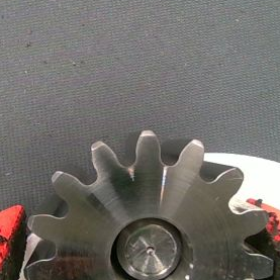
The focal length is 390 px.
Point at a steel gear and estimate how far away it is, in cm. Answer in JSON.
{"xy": [149, 247], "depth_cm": 7.7}
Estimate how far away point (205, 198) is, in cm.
7.7
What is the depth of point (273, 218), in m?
0.081
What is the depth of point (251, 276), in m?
0.076
